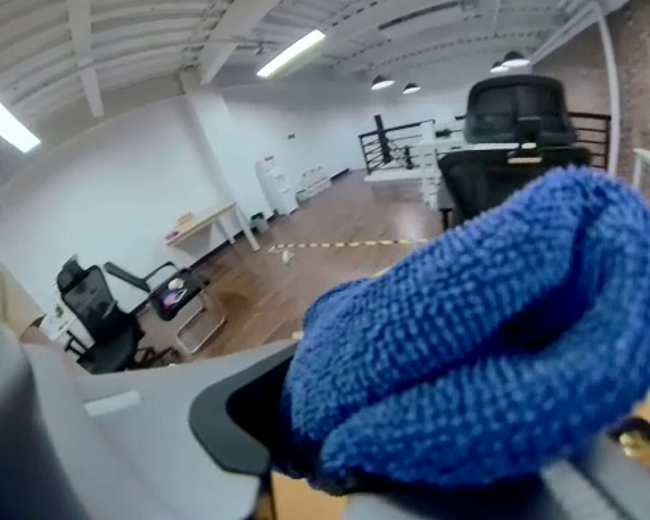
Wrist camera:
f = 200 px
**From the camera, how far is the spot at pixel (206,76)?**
Somewhere near 6.2ft.

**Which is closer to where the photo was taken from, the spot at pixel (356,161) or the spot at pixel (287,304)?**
The spot at pixel (287,304) is nearer.

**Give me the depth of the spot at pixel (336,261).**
Roughly 6.6ft.

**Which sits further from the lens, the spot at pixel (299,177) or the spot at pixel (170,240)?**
That's the spot at pixel (299,177).

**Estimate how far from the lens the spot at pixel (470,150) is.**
Its depth is about 1.5ft.

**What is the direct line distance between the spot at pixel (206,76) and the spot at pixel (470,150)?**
I'd say 11.1ft.

